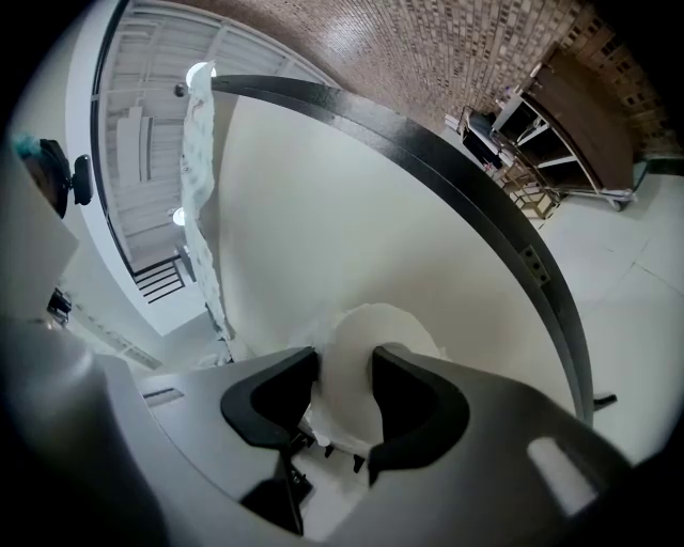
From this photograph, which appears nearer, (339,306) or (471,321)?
(471,321)

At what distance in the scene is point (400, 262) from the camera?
0.128 metres

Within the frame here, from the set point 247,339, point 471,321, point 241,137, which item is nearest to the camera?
point 471,321

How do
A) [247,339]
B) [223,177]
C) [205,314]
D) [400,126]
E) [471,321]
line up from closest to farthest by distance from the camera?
[400,126], [471,321], [223,177], [247,339], [205,314]

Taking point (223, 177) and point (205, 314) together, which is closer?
point (223, 177)

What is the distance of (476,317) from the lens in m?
0.108

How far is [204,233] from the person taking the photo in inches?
13.65

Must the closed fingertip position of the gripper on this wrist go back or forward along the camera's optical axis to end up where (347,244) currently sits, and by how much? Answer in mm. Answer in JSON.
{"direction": "forward", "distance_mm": 40}

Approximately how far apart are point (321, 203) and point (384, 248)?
7.1 cm

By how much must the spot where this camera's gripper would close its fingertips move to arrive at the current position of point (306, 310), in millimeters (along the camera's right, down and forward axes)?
(-42, 6, 116)

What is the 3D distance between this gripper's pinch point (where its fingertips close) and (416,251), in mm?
94

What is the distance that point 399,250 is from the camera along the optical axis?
0.124m

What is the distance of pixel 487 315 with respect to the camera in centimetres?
10.2

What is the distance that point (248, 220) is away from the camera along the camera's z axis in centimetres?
21.7

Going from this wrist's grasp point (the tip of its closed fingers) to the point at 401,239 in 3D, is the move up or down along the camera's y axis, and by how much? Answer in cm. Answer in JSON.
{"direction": "up", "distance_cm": 7.5}

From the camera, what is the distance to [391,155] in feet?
0.326

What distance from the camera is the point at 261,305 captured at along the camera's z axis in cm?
30.3

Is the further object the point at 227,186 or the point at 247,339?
the point at 247,339

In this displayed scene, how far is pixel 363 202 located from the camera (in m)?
0.124

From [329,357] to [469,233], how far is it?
12.6 centimetres

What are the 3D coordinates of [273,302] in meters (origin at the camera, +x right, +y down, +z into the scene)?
(-0.119, 0.061, 0.269)

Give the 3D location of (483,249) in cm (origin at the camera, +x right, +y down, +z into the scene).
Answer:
(10.0, -1.3, 9.1)

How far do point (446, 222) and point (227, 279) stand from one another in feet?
1.547

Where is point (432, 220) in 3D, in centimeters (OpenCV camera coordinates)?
(6.5, -3.4, 10.3)

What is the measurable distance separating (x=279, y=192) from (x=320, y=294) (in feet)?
0.418

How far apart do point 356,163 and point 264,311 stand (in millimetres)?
308

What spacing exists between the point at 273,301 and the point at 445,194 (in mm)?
280
